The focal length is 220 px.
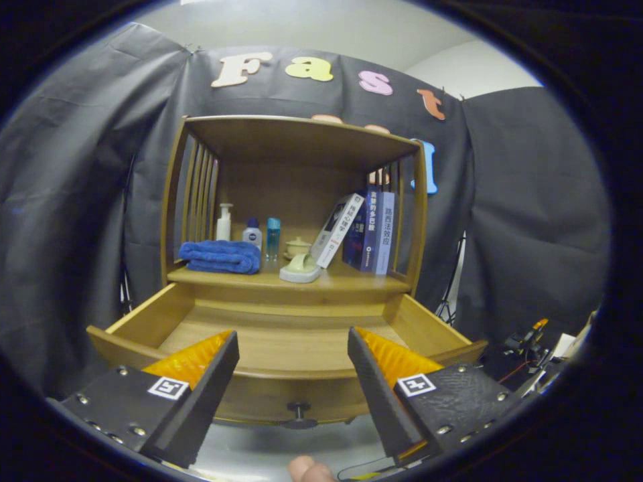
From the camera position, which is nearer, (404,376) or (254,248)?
(404,376)

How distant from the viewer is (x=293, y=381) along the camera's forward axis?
0.18 metres

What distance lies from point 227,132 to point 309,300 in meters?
0.52

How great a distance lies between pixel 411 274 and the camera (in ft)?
1.57

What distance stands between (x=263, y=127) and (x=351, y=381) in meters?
0.55

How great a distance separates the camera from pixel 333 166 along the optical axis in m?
0.75

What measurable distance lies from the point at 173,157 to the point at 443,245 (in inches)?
46.03

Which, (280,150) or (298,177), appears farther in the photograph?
(298,177)

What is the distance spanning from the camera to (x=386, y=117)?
87.7 cm

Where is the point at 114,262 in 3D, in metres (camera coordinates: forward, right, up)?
(0.506, -0.720, -0.079)

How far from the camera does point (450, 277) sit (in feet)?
3.68

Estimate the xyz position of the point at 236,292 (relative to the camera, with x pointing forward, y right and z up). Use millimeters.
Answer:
(480, -201, -141)

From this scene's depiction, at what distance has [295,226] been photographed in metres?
0.76

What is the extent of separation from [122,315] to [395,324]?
930mm

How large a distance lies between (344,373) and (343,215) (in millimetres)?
485

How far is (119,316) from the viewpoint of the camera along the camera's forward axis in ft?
1.63

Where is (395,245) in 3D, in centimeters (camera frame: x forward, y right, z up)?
(57.3, 20.1, -1.2)

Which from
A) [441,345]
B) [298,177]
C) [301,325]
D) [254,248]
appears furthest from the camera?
[298,177]

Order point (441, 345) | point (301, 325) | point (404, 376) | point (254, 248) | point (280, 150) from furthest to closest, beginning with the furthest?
point (280, 150) > point (254, 248) > point (301, 325) > point (441, 345) > point (404, 376)

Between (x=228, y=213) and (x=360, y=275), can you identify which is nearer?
(x=360, y=275)

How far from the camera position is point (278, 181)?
73.6cm

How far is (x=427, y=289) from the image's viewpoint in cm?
106.5

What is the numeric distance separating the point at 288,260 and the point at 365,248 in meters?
0.24
